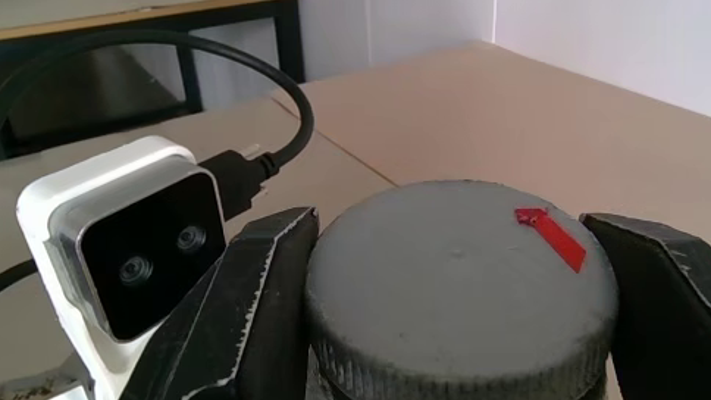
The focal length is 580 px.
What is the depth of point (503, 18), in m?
0.891
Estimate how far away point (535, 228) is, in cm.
9.1
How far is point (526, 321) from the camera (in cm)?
7.5
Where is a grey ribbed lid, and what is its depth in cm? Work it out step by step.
Position in the image: (456, 325)
Endpoints: (309, 305), (616, 305)
Size in pixels = 616 - 309 = 307 px
Real size ~ 4.2 cm
Distance from the camera = focal length * real size / size in pixels = 580 * 4.2 / 307 = 7.9 cm
